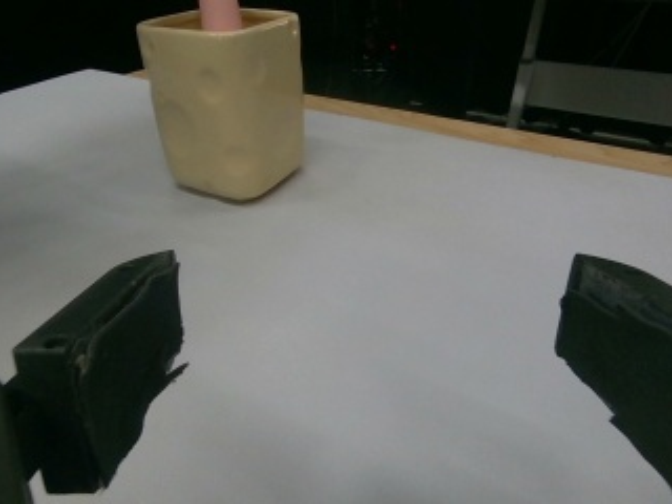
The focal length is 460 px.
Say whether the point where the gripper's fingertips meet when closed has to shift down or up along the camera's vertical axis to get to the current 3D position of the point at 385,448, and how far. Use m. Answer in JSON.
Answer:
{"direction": "down", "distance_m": 0.066}

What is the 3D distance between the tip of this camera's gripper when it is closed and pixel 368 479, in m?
0.088

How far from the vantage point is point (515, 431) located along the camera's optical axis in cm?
17.5

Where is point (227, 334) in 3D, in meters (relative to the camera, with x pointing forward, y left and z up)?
(0.216, 0.051, -0.039)

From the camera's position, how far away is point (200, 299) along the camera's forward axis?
0.237 meters

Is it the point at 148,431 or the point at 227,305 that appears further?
the point at 227,305

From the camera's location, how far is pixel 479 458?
167 mm

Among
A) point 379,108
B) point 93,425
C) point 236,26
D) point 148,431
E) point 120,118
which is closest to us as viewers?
point 93,425

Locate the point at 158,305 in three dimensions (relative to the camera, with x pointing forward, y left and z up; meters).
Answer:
(0.084, 0.033, -0.010)

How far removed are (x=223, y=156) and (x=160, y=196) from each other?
0.227 feet

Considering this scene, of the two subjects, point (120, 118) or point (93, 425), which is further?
point (120, 118)

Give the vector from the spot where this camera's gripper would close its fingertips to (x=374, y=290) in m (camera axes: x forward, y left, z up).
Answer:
(0.128, -0.015, -0.014)

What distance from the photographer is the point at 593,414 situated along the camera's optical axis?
0.181 m

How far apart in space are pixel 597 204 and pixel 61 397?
33.2 cm

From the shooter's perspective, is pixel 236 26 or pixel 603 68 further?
pixel 603 68

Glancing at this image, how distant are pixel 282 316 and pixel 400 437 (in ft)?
0.271

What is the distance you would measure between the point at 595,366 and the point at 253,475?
0.410 ft

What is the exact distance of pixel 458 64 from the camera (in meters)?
1.690

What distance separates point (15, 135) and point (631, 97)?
1649mm

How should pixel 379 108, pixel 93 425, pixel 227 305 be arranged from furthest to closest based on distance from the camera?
pixel 379 108, pixel 227 305, pixel 93 425

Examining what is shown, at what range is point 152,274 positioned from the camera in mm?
83

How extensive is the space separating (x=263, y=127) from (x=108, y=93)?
34.1 cm

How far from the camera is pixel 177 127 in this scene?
0.955 ft

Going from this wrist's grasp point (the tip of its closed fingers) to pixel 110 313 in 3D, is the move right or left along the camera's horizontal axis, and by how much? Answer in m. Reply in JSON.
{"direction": "left", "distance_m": 0.041}

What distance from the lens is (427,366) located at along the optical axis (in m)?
0.201

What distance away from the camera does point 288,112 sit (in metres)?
0.308

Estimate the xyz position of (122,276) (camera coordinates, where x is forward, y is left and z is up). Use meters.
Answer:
(0.081, 0.039, -0.004)
